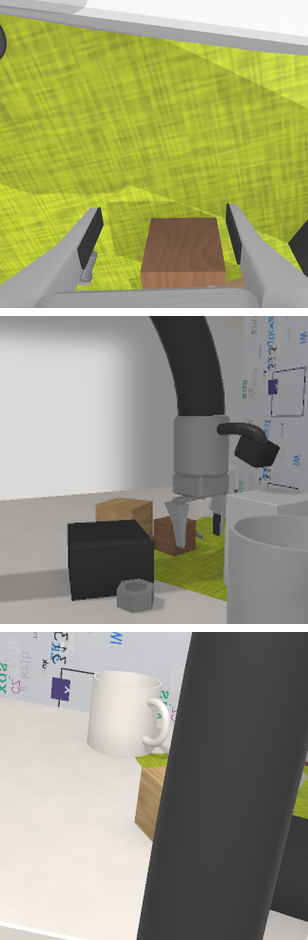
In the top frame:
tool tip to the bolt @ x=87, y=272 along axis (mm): 13
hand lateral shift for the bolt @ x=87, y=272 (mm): left by 53
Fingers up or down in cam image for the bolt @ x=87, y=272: down
